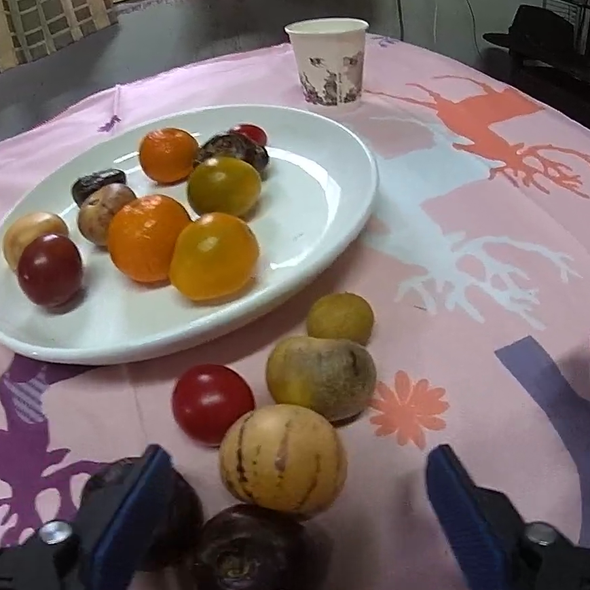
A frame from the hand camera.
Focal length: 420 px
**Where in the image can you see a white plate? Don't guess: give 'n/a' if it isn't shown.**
(x=318, y=214)

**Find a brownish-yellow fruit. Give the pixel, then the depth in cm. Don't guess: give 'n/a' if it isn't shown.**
(x=322, y=377), 13.8 cm

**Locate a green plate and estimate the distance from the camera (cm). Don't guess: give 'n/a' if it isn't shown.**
n/a

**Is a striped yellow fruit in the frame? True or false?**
True

